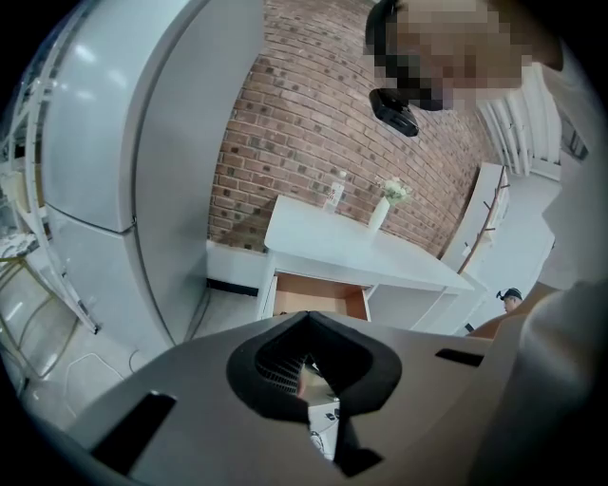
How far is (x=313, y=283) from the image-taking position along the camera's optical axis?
385 mm

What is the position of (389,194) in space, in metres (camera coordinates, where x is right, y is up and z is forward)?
(0.456, 0.259, 0.681)

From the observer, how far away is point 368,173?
77.2 centimetres

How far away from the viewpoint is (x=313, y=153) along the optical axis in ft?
2.234

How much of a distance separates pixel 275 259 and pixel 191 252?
0.510 meters

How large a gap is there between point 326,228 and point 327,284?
179 mm

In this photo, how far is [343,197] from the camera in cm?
82.0

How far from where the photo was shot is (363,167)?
0.753 meters

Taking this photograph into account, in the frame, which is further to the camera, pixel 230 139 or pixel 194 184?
pixel 230 139

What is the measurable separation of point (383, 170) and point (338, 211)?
1.286 feet

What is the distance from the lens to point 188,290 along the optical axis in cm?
55.8

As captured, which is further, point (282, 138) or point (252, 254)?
point (252, 254)

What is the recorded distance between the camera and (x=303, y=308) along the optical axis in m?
0.423

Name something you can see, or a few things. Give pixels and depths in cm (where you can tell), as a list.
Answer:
- grey fridge (124, 143)
- brick wall (304, 115): 58.2 cm
- drawer (313, 295): 46.2 cm

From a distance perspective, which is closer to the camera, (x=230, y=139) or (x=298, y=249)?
(x=298, y=249)

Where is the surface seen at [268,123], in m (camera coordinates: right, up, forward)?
(-0.180, 0.586, 0.576)

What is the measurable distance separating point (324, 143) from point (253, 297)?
108.8cm

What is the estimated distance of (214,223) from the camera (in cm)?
75.2
